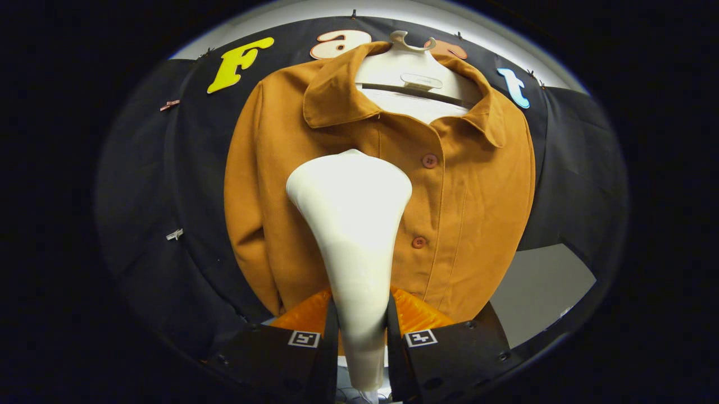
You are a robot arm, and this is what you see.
Give me the range from the camera to pixel (427,138).
5.9 inches

Give me the range from the camera to pixel (347,312).
3.9 inches

Give me the range from the camera to pixel (471,209).
7.3 inches

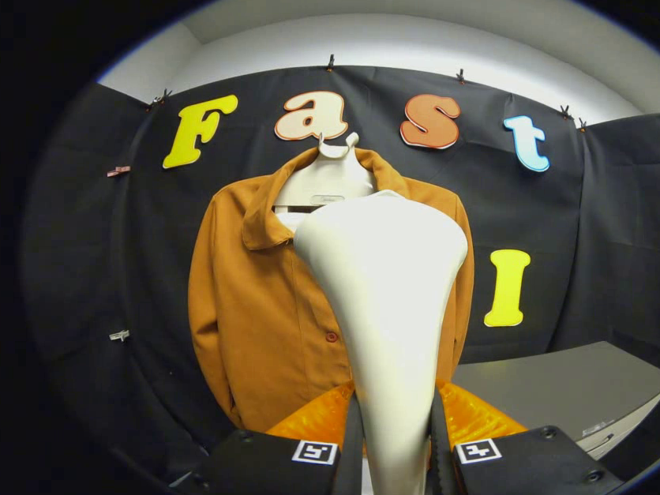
Give me the range from the camera to pixel (479,414).
2.8 inches

Give me the range from the camera to pixel (463,410).
3.1 inches

Give me the range from the camera to pixel (514,245).
28.3 inches

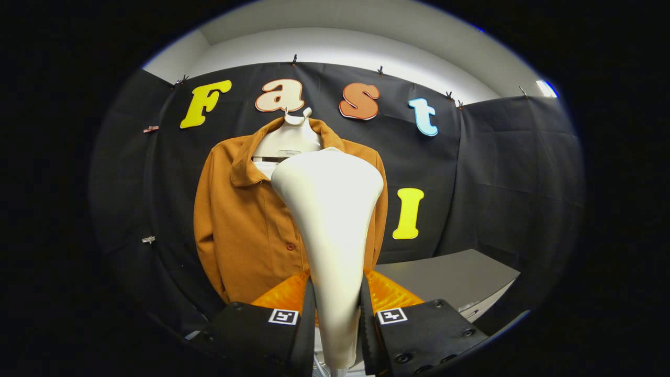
Give me the range from the camera to pixel (398,291).
3.6 inches

Give me the range from the camera to pixel (348,309).
3.7 inches

Give me the range from the camera to pixel (210,114).
21.9 inches

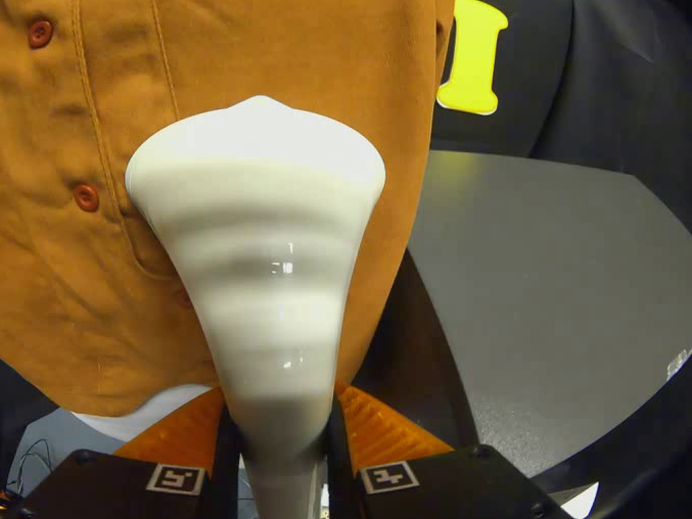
Give me the range from the camera to pixel (467,84).
23.1 inches

Give me the range from the camera to pixel (402,87).
5.0 inches

Give me the range from the camera to pixel (364,61).
4.6 inches

